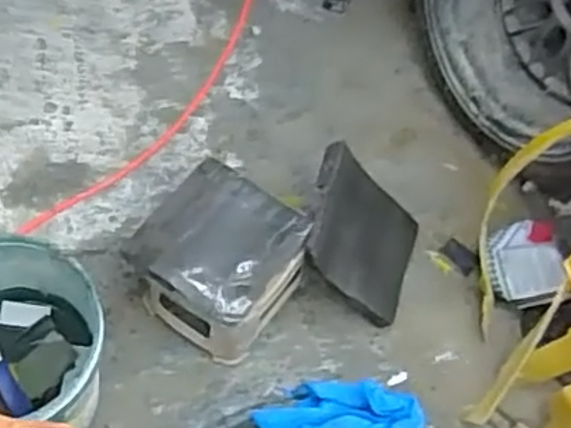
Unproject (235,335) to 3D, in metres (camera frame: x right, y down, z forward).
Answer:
(-0.090, 0.211, 1.397)

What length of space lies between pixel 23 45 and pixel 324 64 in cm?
69.7

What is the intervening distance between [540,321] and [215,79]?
819mm

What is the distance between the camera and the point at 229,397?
4.731 ft

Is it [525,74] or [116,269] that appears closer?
[116,269]

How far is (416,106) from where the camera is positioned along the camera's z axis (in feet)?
5.891

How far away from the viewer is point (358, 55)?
1.854 metres

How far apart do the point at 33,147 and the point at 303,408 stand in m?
0.843

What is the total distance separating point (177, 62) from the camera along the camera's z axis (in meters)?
1.786

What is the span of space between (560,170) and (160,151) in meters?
0.776

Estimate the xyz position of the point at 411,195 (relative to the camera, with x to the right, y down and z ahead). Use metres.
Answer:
(0.253, -0.039, 1.676)

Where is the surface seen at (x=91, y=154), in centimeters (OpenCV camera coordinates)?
(-41.6, -12.7, 165.4)

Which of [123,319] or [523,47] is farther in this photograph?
[523,47]

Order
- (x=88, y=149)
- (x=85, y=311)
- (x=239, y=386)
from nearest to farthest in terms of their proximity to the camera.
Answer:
(x=85, y=311)
(x=239, y=386)
(x=88, y=149)

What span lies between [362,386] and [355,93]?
2.637 ft

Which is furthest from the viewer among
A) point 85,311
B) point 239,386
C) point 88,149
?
point 88,149

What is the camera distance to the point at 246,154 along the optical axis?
1.697m

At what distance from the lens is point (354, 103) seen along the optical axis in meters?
1.808

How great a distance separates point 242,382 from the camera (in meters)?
1.459

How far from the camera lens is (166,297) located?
1.368 metres

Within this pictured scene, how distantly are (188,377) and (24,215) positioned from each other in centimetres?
46.6

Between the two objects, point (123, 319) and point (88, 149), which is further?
point (88, 149)

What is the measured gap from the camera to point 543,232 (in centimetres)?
154.1
